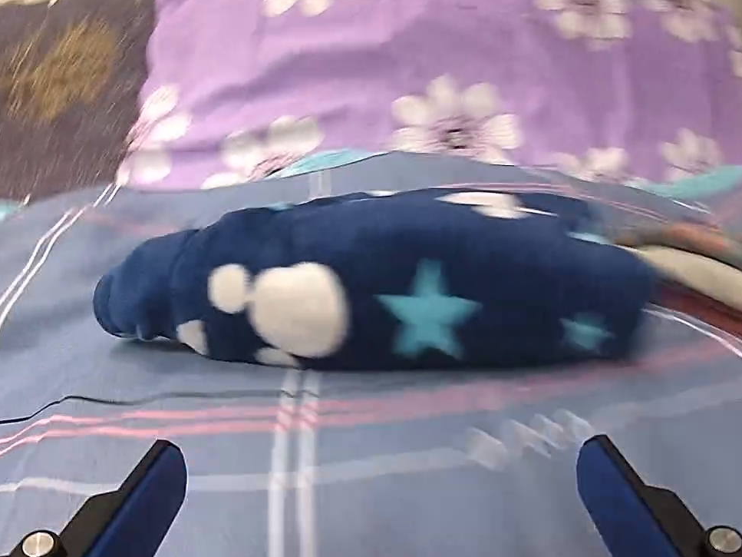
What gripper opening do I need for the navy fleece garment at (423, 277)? 0.12 m
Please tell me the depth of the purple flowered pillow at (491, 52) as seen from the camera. 0.80 m
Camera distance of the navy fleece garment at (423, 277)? 0.28 m
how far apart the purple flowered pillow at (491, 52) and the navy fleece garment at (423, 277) 0.73 m
